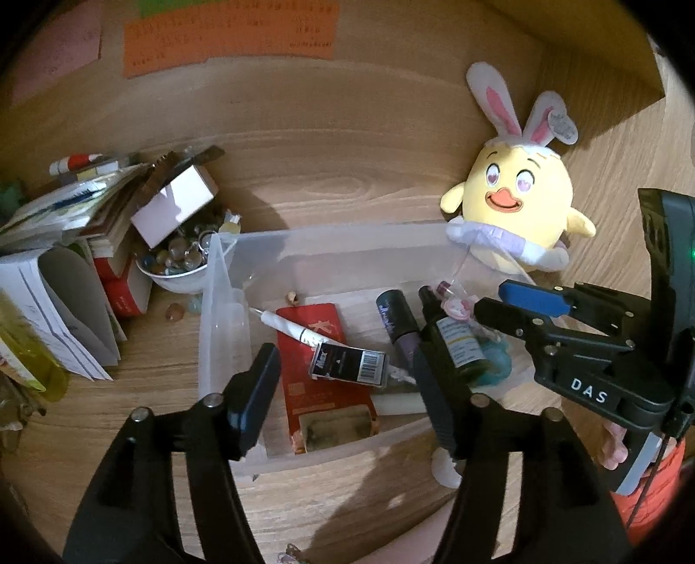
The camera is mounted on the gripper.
In this image, the depth of pixel column 496, row 408 is roughly 2.7 inches.
Comparing pixel column 227, row 99 and pixel column 340, row 118, the more distant object is pixel column 340, row 118.
The direct distance between pixel column 200, row 337 and pixel column 304, row 218 works out to 8.8 inches.
The camera is separated from pixel column 257, row 195 by 10.7 inches.
The z-distance from the camera to pixel column 342, row 372 is 6.6 inches.
The estimated distance from pixel column 227, row 99 to pixel column 340, row 118 is 4.7 inches.
In this image, the depth of pixel column 200, row 337 is roughly 4.7 inches.
As far as I can tell, pixel column 304, row 218 is 12.4 inches from the camera.
